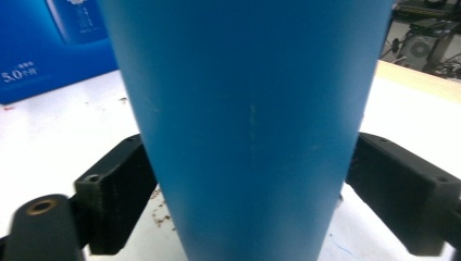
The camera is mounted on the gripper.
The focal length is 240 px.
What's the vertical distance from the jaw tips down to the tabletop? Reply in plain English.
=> The drop is 6.3 centimetres.
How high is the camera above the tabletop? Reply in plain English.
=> It's 14.1 centimetres up.
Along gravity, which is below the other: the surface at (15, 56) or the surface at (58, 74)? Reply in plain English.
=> It's the surface at (58, 74).
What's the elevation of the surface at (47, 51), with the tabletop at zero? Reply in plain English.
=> It's 4.7 centimetres up.
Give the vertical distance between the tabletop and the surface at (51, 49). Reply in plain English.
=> Its height is 4.8 centimetres.
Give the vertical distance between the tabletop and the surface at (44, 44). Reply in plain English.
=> Its height is 5.6 centimetres.
